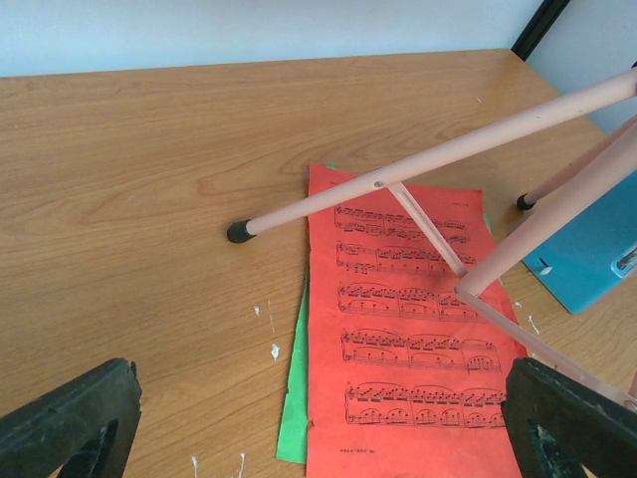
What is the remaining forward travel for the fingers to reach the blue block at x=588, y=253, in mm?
276 mm
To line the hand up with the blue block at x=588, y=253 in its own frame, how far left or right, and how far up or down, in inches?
right 10.6 in, then down 4.0 in
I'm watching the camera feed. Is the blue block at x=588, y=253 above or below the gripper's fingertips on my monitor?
above
